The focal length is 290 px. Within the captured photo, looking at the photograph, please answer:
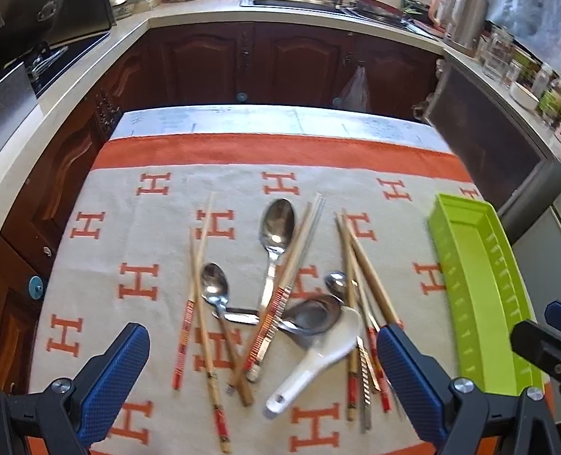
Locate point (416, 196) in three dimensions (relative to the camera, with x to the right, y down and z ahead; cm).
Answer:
(21.1, -5.0, 41.1)

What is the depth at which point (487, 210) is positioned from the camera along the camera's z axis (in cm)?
36.6

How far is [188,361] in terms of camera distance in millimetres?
240

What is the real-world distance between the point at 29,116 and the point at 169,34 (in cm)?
62.7

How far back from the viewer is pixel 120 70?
59.2cm

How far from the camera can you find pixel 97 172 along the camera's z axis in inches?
14.65

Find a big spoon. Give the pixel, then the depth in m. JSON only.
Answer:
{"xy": [276, 226], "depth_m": 0.325}

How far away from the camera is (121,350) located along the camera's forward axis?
8.5 cm

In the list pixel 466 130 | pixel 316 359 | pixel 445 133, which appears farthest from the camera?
pixel 445 133

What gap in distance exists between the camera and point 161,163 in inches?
15.47

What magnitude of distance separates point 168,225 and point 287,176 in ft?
0.573

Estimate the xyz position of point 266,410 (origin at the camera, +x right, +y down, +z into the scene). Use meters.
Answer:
(-0.010, 0.164, 0.222)

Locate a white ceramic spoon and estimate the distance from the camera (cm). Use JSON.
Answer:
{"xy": [318, 367], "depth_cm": 24.3}

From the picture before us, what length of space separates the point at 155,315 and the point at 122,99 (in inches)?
25.58

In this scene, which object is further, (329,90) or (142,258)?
(329,90)

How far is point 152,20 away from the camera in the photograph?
26.98 inches

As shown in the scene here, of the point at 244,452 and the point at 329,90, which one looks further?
the point at 329,90

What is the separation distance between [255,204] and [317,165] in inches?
4.82

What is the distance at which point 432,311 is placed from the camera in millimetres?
299
